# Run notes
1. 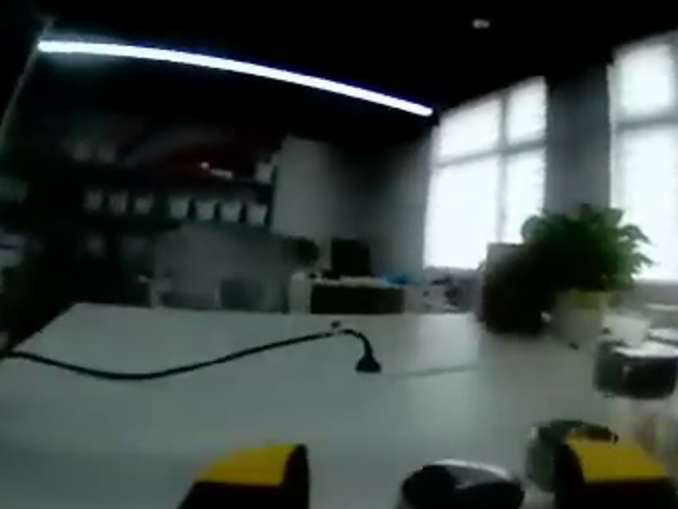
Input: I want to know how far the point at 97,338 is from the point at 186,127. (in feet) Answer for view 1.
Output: roughly 17.5 feet
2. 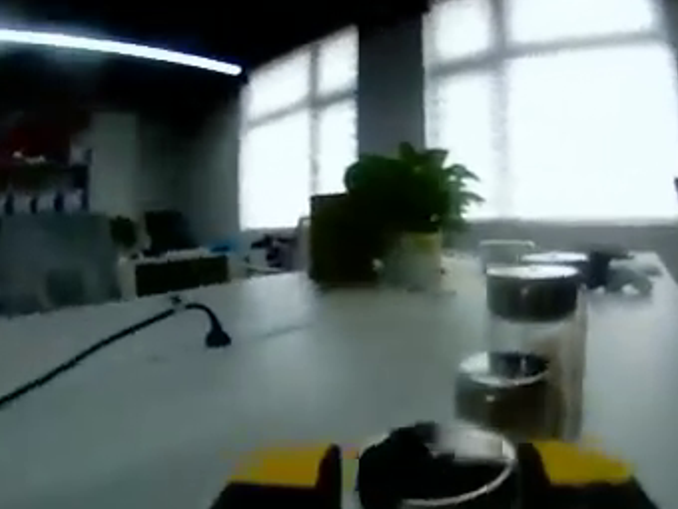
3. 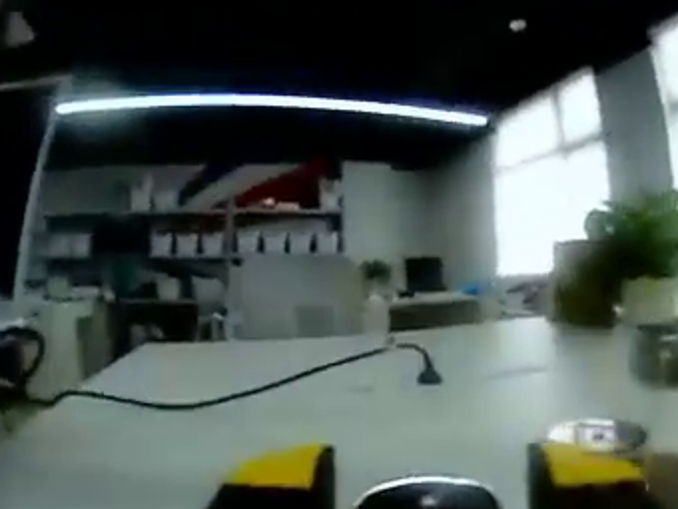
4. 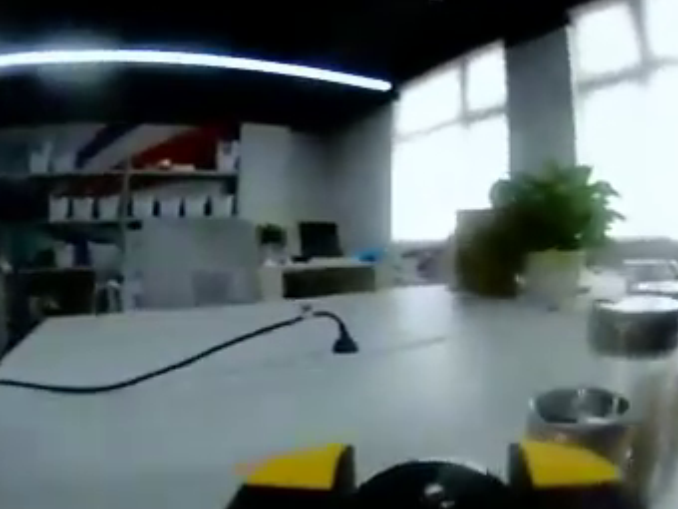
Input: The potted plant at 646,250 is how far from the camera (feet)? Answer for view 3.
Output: roughly 2.7 feet
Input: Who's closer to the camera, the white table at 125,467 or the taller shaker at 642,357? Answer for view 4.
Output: the taller shaker
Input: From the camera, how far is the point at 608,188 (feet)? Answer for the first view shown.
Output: roughly 8.4 feet
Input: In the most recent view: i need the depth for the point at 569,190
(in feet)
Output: roughly 3.1 feet
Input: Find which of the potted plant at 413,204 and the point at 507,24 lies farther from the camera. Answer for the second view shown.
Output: the point at 507,24
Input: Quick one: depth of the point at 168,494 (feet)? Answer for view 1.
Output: roughly 0.8 feet
